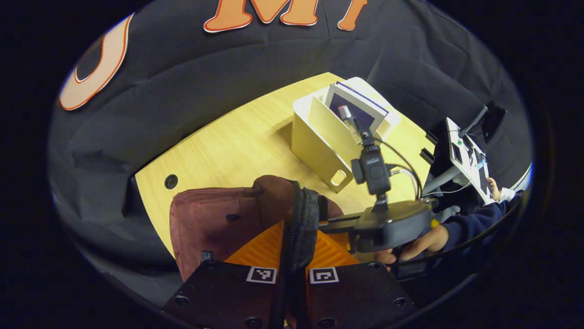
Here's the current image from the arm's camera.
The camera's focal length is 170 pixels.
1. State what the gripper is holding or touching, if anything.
The gripper appears to be touching or holding part of the maroon bag.
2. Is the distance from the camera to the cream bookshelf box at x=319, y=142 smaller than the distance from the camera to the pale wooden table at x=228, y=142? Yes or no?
Yes
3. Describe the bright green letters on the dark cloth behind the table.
The letters on the dark cloth are orange with a pale outline, not bright green.
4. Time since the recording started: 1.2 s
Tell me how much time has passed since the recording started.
1.2 s
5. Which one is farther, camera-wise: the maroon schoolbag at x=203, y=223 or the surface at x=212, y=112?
The surface at x=212, y=112
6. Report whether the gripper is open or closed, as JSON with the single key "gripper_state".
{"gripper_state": "closed"}
